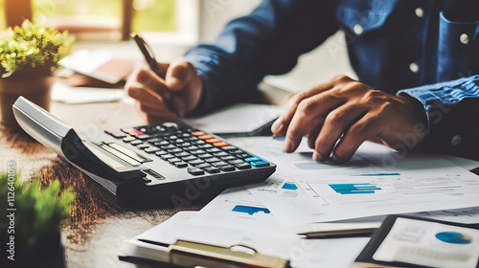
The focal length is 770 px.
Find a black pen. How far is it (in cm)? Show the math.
Position in the image: (152, 65)
Edges: (135, 33), (178, 117)
Apparent size = sqrt((178 - 135)**2 + (117 - 33)**2) = 94 px
Physical size ~ 10.9 cm
Depth = focal length * physical size / apparent size = 770 * 10.9 / 94 = 89.3 cm
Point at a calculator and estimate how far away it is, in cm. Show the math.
Position in the image: (148, 158)
Edges: (19, 123), (264, 179)
Apparent size = sqrt((264 - 19)**2 + (179 - 123)**2) = 251 px
Physical size ~ 21.3 cm
Depth = focal length * physical size / apparent size = 770 * 21.3 / 251 = 65.3 cm
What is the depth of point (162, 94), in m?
0.881
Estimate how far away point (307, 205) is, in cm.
61.1
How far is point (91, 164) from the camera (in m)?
0.600
